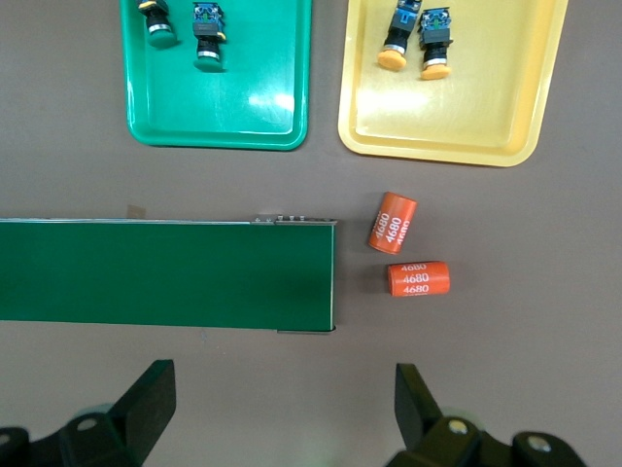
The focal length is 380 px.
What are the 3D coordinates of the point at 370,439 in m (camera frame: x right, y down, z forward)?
(0.097, 0.347, 0.635)

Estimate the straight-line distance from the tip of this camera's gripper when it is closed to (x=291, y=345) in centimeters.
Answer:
46.0

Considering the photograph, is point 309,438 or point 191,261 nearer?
point 191,261

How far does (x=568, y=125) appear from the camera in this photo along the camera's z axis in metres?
0.511

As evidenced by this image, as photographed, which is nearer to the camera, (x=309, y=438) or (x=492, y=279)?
(x=492, y=279)

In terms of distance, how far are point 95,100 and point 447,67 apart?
49.5 cm

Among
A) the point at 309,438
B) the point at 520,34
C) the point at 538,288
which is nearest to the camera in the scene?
the point at 520,34

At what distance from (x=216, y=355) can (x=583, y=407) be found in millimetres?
599

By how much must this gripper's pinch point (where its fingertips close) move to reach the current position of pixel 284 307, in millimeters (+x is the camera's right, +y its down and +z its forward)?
(-30, 41, 359)

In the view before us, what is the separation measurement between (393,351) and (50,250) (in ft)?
1.733

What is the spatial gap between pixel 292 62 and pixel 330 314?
35.3 cm

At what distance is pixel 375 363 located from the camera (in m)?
0.605

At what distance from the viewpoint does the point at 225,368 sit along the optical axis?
0.623 m

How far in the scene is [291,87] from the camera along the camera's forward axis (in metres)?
0.524

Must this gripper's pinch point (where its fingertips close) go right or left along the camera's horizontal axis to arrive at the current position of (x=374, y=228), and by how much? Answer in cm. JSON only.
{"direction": "right", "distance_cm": 9.9}

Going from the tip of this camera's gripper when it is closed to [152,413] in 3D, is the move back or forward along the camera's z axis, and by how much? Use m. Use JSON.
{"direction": "back", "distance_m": 0.036}

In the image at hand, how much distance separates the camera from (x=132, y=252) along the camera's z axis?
0.514 metres

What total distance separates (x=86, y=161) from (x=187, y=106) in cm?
17.9

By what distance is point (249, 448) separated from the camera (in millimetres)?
654

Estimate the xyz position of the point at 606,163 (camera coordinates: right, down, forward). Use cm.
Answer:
(40.8, -9.9, 51.8)

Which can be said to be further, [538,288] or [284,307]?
[538,288]

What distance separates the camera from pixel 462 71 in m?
0.507

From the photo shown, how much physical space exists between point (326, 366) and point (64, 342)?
0.444m

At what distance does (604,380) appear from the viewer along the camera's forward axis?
0.586 m

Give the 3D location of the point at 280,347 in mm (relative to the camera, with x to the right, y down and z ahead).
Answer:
(-54, 182, 609)

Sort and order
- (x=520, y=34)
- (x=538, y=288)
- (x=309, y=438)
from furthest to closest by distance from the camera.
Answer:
(x=309, y=438) → (x=538, y=288) → (x=520, y=34)

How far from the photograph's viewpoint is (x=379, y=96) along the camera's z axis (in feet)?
1.710
